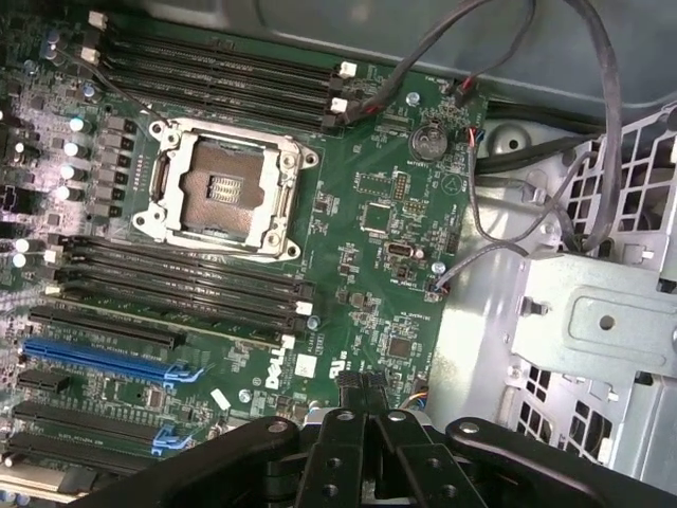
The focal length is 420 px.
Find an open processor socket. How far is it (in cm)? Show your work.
Location: (224, 185)
Opposite edges: (151, 176), (292, 203)
Apparent size = √((292 - 151)² + (203 - 176)²) = 144 px
True size ≈ 8.6 cm
Distance = focal length · true size / apparent size = 420 · 8.6 / 144 = 25.1 cm
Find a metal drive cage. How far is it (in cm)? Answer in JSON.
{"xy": [592, 319], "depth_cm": 17.1}
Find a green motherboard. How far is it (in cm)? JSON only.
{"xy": [370, 212], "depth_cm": 25.1}
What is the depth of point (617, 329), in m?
0.171
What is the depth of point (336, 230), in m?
0.252
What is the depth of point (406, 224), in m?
0.251
